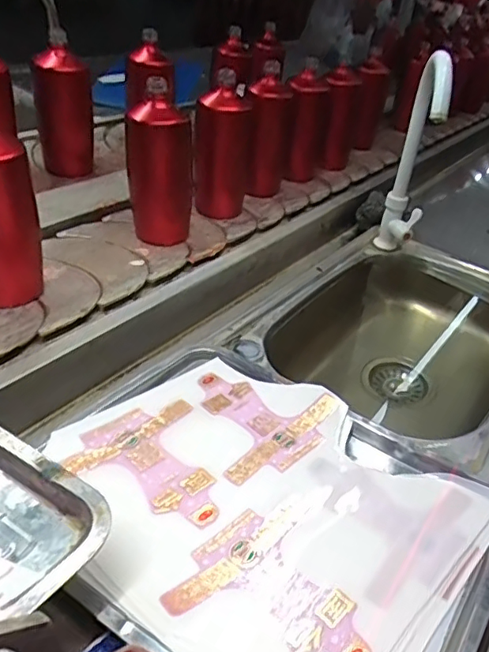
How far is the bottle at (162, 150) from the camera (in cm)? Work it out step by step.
Opposite edges: (159, 75), (157, 246)
Physical span ≈ 22.9 cm
Apparent span = √((159 - 157)² + (246 - 75)²) = 171 px
Focal length ≈ 560 px
Depth = focal length × physical span / apparent span = 560 × 22.9 / 171 = 75.0 cm
